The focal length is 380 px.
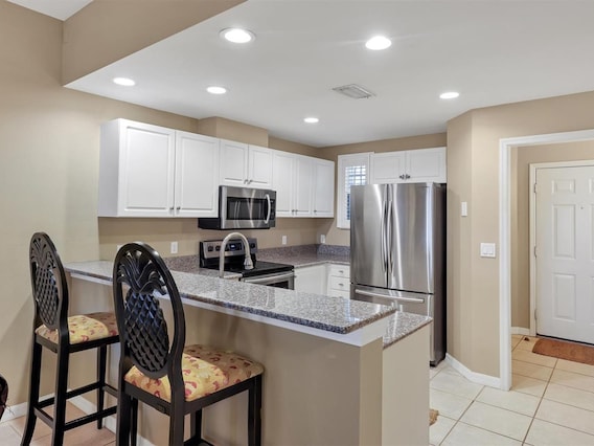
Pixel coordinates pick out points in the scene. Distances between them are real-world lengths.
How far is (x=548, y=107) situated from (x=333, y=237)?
302 cm

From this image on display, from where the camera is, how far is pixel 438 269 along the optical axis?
3.73m

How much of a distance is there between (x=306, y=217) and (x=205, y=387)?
360cm

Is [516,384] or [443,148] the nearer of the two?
[516,384]

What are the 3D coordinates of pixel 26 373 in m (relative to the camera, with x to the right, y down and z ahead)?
(-1.97, 1.09, 2.82)

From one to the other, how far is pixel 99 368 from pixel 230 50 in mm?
2066

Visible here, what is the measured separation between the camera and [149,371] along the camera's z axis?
151 centimetres

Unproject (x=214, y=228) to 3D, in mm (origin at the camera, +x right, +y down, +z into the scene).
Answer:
(-813, 57, 3819)

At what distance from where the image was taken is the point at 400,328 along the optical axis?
5.79ft

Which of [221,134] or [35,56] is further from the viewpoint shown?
[221,134]

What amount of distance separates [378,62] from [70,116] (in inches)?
93.0

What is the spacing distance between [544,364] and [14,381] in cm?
457

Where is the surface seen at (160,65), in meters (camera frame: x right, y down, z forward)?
(-0.90, -1.03, 2.53)

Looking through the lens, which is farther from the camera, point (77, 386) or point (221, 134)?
point (221, 134)

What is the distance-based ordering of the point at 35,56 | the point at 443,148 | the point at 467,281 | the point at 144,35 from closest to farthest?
1. the point at 144,35
2. the point at 35,56
3. the point at 467,281
4. the point at 443,148

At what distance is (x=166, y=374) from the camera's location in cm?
142

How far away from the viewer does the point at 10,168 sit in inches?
107

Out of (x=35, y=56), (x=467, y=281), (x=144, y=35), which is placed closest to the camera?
(x=144, y=35)

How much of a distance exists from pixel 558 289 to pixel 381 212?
247 centimetres

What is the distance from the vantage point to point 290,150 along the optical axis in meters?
5.08

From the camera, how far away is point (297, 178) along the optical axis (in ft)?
15.5

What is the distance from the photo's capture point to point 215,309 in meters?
1.80

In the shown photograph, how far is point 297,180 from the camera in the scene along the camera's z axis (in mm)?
4738
